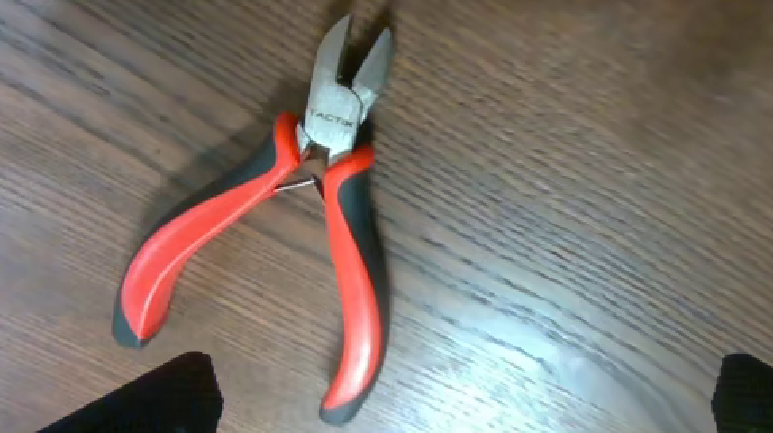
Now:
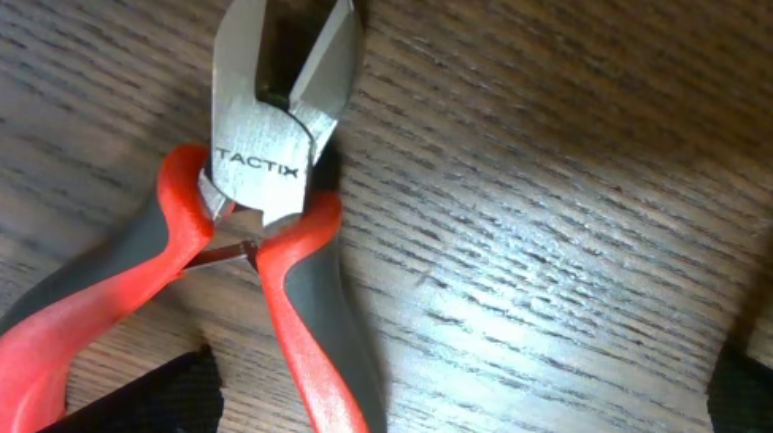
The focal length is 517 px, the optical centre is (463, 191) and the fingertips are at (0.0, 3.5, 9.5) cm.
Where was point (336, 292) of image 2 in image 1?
[366, 210]
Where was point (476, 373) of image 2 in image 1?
[453, 288]
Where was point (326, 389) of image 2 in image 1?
[355, 276]
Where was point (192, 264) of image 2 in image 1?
[281, 184]
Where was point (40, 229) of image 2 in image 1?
[184, 170]
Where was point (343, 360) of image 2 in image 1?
[368, 258]
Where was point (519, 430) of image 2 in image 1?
[485, 341]
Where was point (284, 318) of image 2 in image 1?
[333, 215]
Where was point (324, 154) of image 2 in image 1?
[366, 118]
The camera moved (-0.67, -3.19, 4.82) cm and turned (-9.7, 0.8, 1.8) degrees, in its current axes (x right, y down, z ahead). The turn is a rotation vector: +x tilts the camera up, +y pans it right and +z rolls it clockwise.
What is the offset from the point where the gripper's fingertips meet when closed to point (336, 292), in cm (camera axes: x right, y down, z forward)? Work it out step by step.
Match in image 1: (366, 210)
Lens distortion: small
Without the rotation = (366, 210) rotated by (9.7, -0.8, -1.8) degrees = (357, 125)
Shift in y = 125 - 292 = -167 px
Pixels from centre = 125 - 191 = -66 px
Depth = (focal length · move down - pixels from centre · move ahead) / shift = (517 · (-3.19) - (-66) · 4.82) / (-167) = (-1649.23 - (-318.12)) / (-167) = -1331.11 / (-167) = 8.0 cm
Right of the camera = (x - centre x) · depth / focal length = (336 - 463) · 8.0 / 517 = -2.0 cm
Down from the camera = (y - centre y) · depth / focal length = (292 - 191) · 8.0 / 517 = 1.6 cm
From the fingertips = (right, down, depth) - fingertips = (-2.0, 1.6, 8.0) - (0.0, 3.5, 9.5) = (-2.0, -1.9, -1.5) cm
Is that point where the fingertips would close? no
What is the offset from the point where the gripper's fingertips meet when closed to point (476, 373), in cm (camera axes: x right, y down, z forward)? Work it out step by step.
Match in image 1: (453, 288)
Lens distortion: small
Without the rotation = (453, 288) rotated by (9.7, -0.8, -1.8) degrees = (448, 200)
Shift in y = 200 - 373 = -173 px
Pixels from centre = 200 - 191 = 9 px
Depth = (focal length · move down - pixels from centre · move ahead) / shift = (517 · (-3.19) - 9 · 4.82) / (-173) = (-1649.23 - 43.38) / (-173) = -1692.61 / (-173) = 9.8 cm
Right of the camera = (x - centre x) · depth / focal length = (476 - 463) · 9.8 / 517 = 0.2 cm
Down from the camera = (y - centre y) · depth / focal length = (373 - 191) · 9.8 / 517 = 3.4 cm
From the fingertips = (right, down, depth) - fingertips = (0.2, 3.4, 9.8) - (0.0, 3.5, 9.5) = (0.2, -0.1, 0.3) cm
Is that point where the fingertips would close? yes
